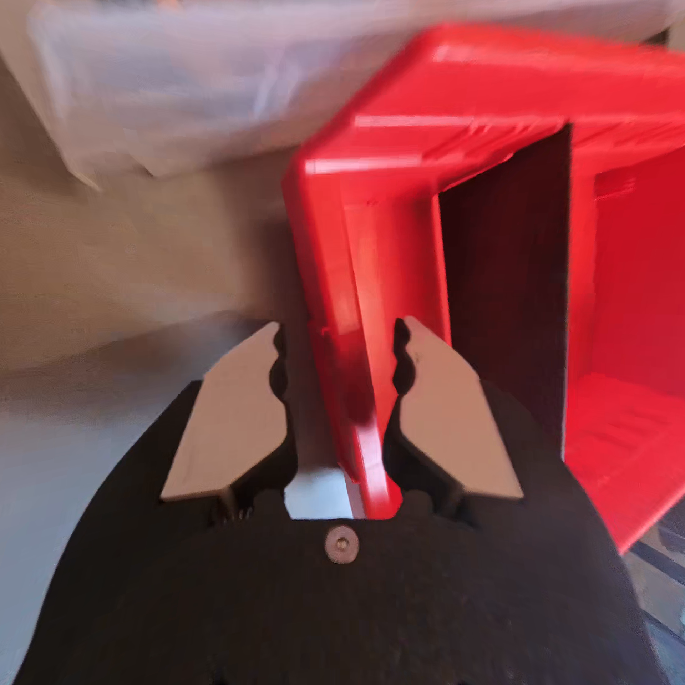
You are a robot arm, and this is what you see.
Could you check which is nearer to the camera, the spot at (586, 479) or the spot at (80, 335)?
spot at (80, 335)

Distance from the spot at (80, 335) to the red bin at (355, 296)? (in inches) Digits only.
4.7

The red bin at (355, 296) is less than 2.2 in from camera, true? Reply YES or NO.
NO.

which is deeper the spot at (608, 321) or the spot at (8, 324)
spot at (608, 321)

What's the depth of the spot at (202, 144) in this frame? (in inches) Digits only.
4.2

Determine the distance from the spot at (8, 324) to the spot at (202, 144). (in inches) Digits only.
4.1

